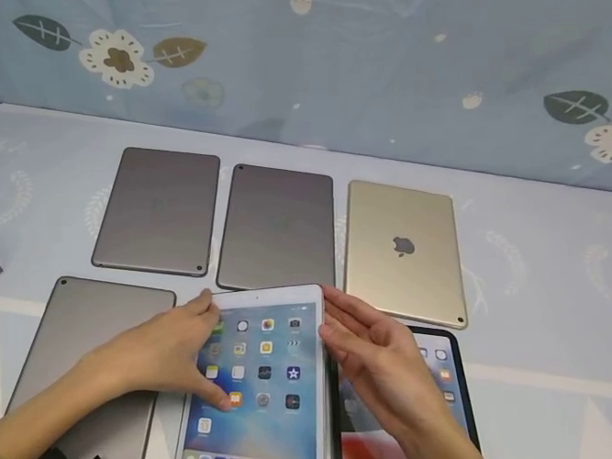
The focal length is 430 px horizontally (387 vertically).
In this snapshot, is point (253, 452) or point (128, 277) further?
point (128, 277)

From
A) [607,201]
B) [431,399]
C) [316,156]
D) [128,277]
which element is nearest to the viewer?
[431,399]

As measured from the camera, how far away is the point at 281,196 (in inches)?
22.48

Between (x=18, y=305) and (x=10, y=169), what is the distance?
219 mm

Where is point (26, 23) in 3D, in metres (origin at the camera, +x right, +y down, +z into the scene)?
(-0.325, -0.273, 0.448)

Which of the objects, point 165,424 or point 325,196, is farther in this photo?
point 325,196

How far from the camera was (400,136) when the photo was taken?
63.7cm

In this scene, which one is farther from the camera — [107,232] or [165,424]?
[107,232]

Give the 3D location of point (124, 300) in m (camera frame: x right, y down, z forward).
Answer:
(-0.189, 0.085, 0.432)

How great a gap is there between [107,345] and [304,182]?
14.17 inches

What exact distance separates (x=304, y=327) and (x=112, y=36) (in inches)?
16.72

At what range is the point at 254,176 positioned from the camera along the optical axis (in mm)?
579

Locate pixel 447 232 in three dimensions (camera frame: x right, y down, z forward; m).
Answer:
(0.172, 0.004, 0.608)

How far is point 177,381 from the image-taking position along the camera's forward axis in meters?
0.338

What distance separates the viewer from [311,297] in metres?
0.420

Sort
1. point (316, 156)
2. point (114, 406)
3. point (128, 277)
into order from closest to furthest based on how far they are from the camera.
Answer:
point (114, 406) < point (128, 277) < point (316, 156)

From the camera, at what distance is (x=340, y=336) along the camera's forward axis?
1.176 ft

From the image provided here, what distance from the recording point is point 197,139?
23.52 inches

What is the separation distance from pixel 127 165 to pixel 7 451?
15.17 inches

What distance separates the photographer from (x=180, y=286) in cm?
46.0

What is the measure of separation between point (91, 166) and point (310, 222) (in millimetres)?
297

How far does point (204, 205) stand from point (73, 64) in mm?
266

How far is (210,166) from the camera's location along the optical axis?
573mm
